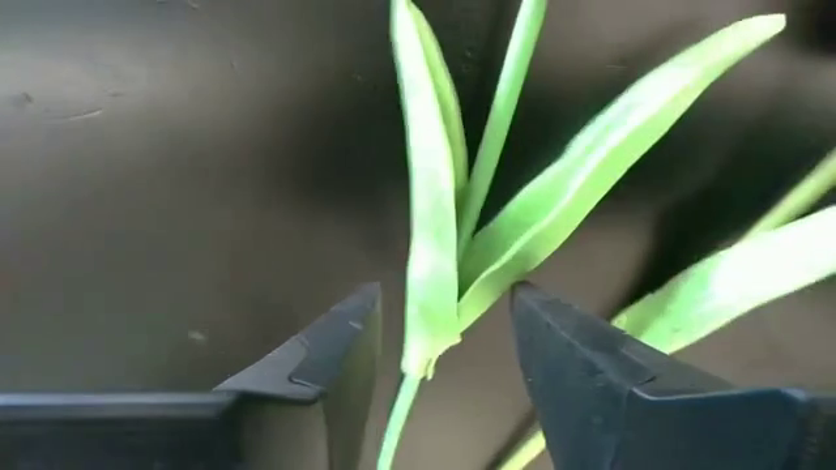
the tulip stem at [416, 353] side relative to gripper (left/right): Left
